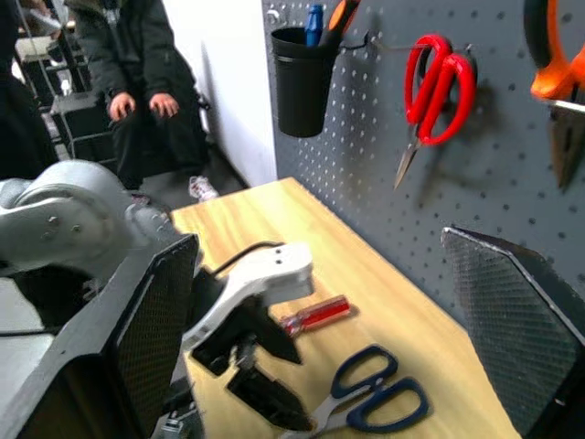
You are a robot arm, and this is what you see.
Please verify whether the lens is less than 29 in from the red-handled screwdriver near [316, 316]. Return a boolean.
true

Depth estimate for the surface at [121, 251], please.
9.4 in

Quick one: the surface at [324, 196] nearer the lens than the surface at [380, 361]? Return a boolean.
false

Say whether the surface at [354, 253] sits closer to the lens than the surface at [201, 223] does. Return a boolean.
true

Seen from the camera, which is farther off, the surface at [63, 254] or the surface at [443, 384]?
the surface at [443, 384]

